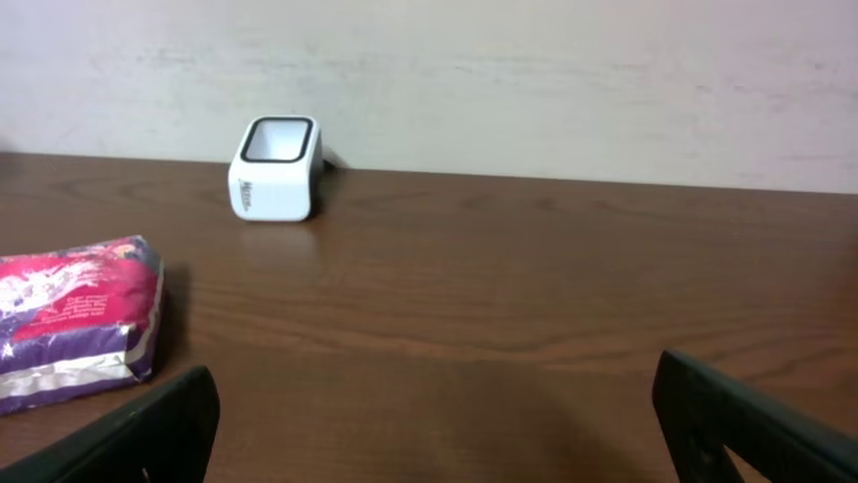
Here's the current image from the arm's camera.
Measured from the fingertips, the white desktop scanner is 41.7 cm away.
